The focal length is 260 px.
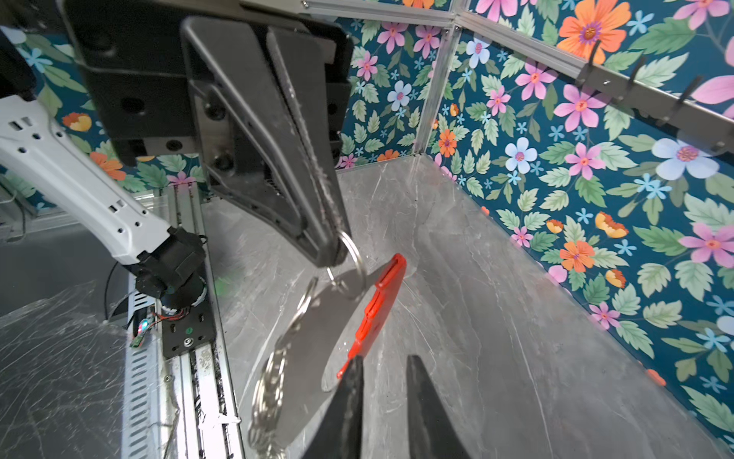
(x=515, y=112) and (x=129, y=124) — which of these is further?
(x=515, y=112)

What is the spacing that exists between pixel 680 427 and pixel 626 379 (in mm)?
97

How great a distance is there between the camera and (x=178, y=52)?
83 mm

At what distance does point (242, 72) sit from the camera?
78 mm

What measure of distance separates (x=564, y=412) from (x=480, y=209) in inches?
19.59

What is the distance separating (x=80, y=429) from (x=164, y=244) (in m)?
0.242

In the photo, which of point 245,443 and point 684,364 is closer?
point 245,443

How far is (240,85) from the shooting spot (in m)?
0.076

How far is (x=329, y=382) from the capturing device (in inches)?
2.95

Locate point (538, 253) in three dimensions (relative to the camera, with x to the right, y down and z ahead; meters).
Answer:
(0.419, 0.082, 0.710)

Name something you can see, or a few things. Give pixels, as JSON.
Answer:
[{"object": "grey crescent plate", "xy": [318, 329]}, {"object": "red strip", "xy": [381, 303]}]

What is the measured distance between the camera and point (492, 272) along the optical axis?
2.097 feet

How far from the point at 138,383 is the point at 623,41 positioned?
3.160 feet

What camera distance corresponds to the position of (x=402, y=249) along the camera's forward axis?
0.638 metres

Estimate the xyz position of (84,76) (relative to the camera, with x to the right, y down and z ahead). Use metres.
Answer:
(-0.090, -0.041, 0.077)

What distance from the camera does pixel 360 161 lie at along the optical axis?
0.916 metres

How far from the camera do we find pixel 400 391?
434mm

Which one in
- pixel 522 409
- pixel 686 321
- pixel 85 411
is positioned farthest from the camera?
pixel 686 321
